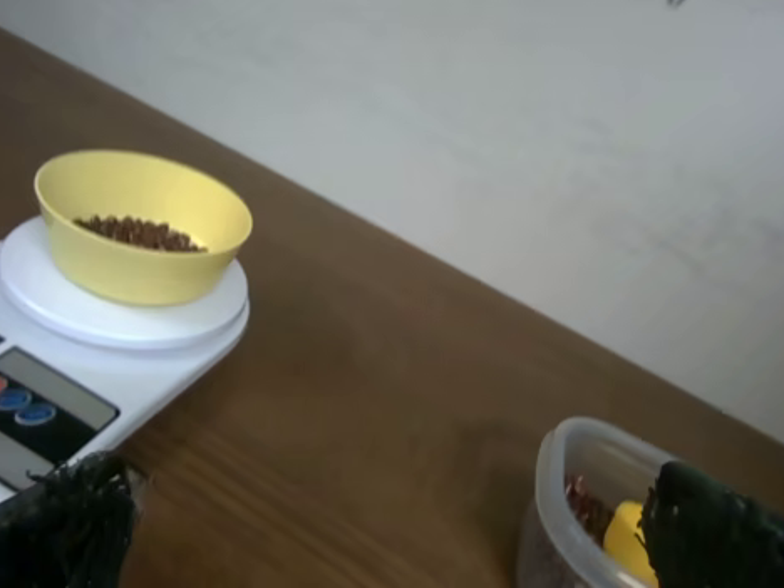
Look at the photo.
[INFO] camera range to the pale yellow bowl (centimeters): 34.8
[INFO] the pale yellow bowl span across (centimeters): 11.2
[INFO] the white scale observed depth (centimeters): 26.7
